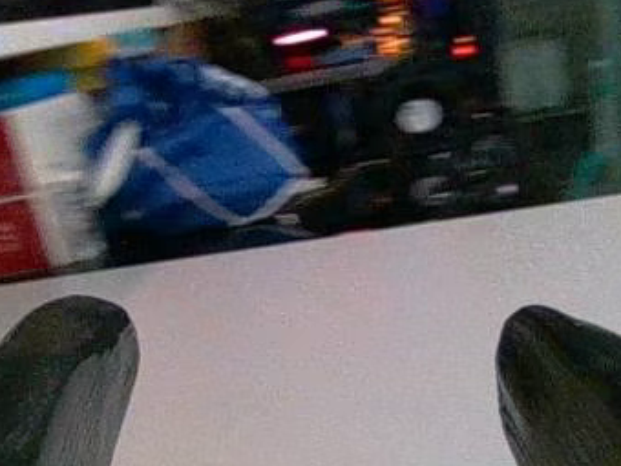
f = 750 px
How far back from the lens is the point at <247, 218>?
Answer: around 88.8 cm
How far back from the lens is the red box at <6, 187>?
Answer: around 85.1 cm
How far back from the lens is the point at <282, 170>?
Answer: around 88.9 cm
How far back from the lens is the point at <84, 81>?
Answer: around 95.9 cm
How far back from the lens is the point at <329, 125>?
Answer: around 105.8 cm
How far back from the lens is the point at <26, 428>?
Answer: around 6.5 cm
